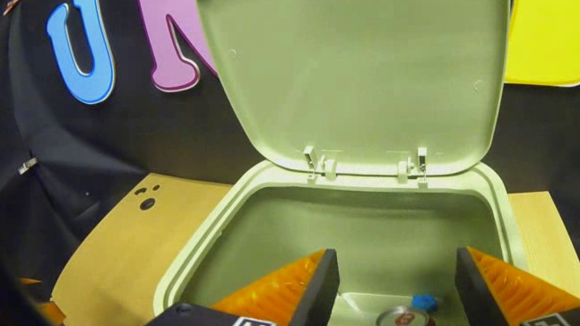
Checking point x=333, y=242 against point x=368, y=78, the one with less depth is point x=368, y=78.
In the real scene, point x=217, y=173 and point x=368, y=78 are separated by 55.1 centimetres, point to point.
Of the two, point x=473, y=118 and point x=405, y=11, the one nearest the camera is point x=405, y=11.
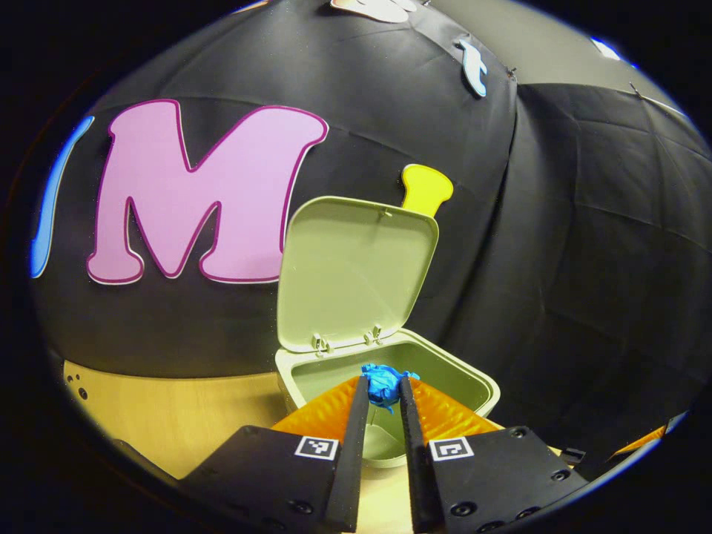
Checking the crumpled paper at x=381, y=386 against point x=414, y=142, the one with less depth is the crumpled paper at x=381, y=386.
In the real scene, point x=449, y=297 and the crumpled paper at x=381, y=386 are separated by 60.0 centimetres, point to point.
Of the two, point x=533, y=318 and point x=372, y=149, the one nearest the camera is point x=372, y=149.
